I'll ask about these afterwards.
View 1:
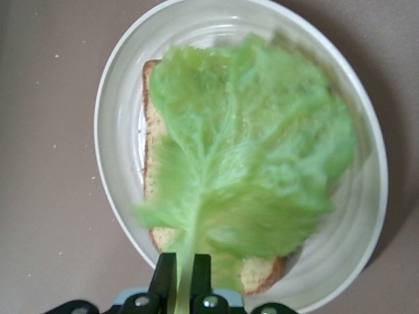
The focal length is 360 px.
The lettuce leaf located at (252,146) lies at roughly 16.9 cm from the camera.
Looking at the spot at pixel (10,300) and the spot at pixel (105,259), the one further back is the spot at pixel (10,300).
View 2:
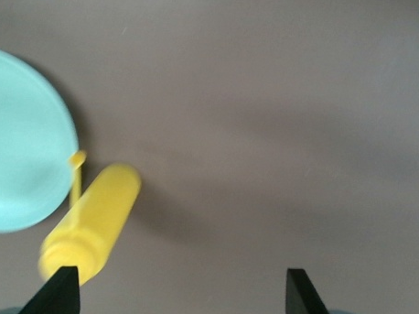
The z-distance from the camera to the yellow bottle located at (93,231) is 27.4 cm.
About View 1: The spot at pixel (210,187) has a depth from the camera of 16.9 cm.
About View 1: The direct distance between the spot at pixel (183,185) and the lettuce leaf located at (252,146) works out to 4.2 cm.
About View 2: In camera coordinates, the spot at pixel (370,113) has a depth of 37.1 cm.
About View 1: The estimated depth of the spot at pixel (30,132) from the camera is 36.6 cm.
